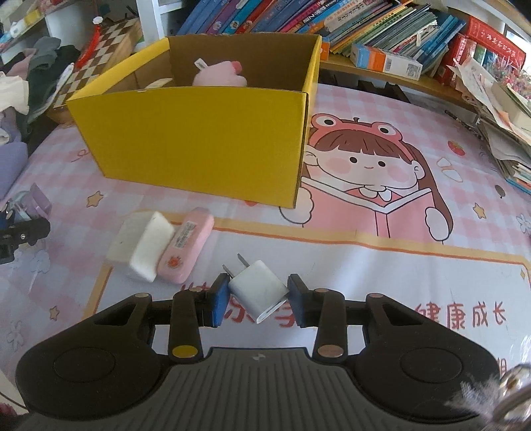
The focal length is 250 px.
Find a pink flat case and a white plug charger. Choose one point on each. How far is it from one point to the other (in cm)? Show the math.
Pink flat case: pixel (186, 248), depth: about 19.1 cm
White plug charger: pixel (258, 286), depth: about 13.6 cm
Difference across the image: about 5.9 cm
Depth difference = 19.1 - 13.6 = 5.5 cm
Straight-line distance = sqrt(difference across the image^2 + depth difference^2) = sqrt(5.9^2 + 5.5^2) = 8.1 cm
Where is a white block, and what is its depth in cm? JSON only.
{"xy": [140, 247], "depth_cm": 17.2}
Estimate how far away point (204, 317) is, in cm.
10.0
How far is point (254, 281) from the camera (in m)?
0.138
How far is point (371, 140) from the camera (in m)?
0.300
